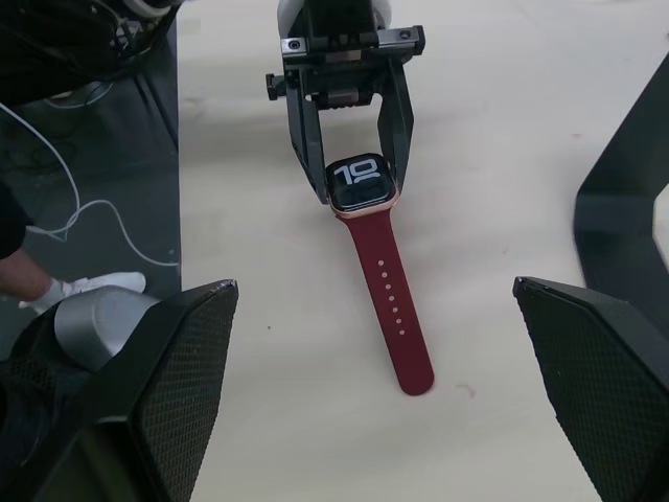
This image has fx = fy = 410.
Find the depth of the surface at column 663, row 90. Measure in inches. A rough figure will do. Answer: around 8 inches
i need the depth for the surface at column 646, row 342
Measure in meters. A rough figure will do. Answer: around 0.06 meters
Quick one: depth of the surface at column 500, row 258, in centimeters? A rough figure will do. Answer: around 26 centimeters
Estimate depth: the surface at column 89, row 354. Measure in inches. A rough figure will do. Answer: around 13 inches
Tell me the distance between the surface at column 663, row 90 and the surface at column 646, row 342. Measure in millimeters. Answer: around 217 millimeters
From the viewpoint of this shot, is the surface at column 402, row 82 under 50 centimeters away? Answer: yes
